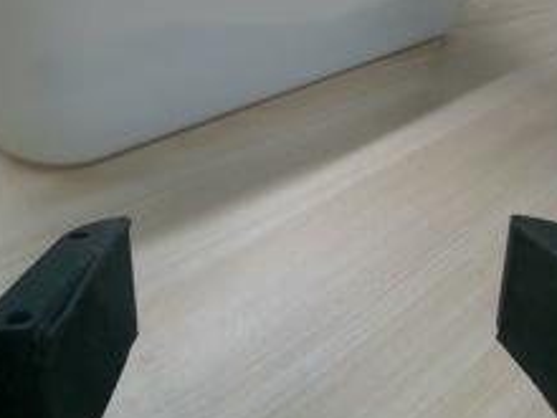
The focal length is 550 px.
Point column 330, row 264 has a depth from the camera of 202 mm.
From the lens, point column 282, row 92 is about 245 mm away.
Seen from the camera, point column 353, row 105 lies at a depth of 261 mm.
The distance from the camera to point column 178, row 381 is 164 mm.
